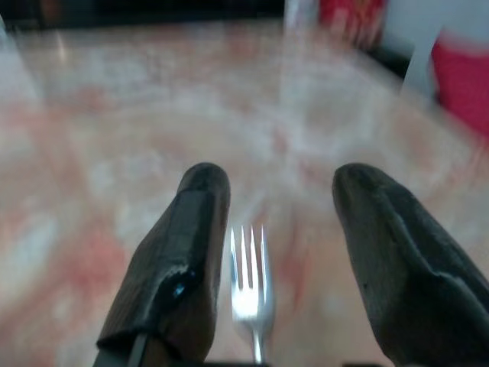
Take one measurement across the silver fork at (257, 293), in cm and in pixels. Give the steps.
Actual span ≈ 2.3 cm
Opposite edges: (231, 295), (273, 293)
Apparent span = sqrt((273 - 231)^2 + (295 - 293)^2) = 42 px
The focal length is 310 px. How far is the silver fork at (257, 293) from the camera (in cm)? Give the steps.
Distance from the camera = focal length * actual span / apparent span = 310 * 2.3 / 42 = 17.0 cm
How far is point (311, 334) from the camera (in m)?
0.154
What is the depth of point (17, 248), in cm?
20.4
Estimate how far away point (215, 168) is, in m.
0.099
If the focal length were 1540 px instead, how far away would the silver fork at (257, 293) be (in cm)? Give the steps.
Distance from the camera = focal length * actual span / apparent span = 1540 * 2.3 / 42 = 84.3 cm
